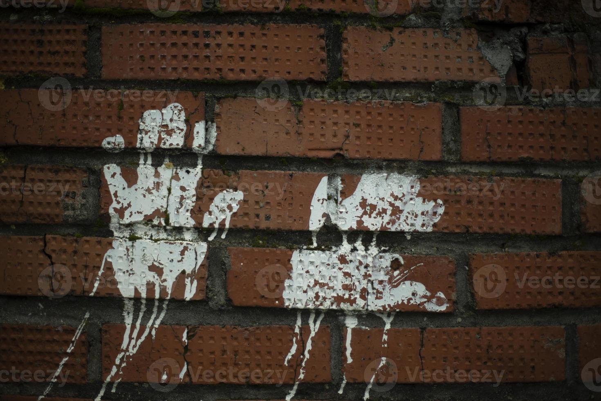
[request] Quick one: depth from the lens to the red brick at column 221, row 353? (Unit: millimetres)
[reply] around 562 mm
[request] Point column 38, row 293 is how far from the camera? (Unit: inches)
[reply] around 22.3 in
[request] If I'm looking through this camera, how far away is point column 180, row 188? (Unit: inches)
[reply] around 22.2 in
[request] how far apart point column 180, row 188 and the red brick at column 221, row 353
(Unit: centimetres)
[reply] around 18.8 cm
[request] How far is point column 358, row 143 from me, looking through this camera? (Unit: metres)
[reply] around 0.568 m
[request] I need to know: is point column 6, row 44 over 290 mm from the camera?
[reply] yes
